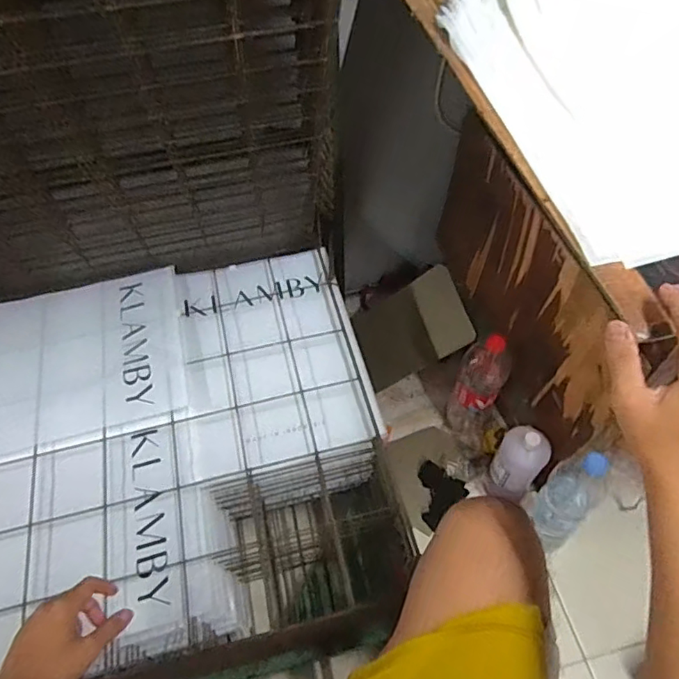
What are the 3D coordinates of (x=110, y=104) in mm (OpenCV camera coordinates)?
(-289, -298, 702)

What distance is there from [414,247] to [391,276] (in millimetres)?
88

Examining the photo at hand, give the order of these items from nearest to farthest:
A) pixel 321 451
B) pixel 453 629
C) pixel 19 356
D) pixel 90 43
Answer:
pixel 453 629 → pixel 90 43 → pixel 321 451 → pixel 19 356

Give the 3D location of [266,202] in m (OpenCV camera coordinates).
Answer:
(-0.120, -0.226, 0.914)

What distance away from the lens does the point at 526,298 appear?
0.96m

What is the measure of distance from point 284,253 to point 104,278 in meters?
0.33

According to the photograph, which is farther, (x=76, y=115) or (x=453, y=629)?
(x=76, y=115)

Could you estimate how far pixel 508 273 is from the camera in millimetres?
1009

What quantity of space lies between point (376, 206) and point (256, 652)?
0.90 m

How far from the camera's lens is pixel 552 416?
953 mm

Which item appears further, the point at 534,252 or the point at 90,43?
the point at 534,252

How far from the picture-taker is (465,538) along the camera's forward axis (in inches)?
21.67

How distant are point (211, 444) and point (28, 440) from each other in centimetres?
26.7

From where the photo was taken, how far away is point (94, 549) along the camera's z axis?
74.0cm

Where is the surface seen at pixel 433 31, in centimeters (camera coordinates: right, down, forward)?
(11.1, -36.5, 65.8)

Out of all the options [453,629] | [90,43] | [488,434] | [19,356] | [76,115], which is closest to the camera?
[453,629]

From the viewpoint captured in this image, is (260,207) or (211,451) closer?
(211,451)

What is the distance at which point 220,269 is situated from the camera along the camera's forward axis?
3.325ft

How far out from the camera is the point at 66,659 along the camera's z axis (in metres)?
0.52

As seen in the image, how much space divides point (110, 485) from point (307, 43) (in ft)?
2.18

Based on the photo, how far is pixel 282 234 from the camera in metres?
0.98

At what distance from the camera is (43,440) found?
82.1 centimetres

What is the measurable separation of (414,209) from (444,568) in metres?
0.90
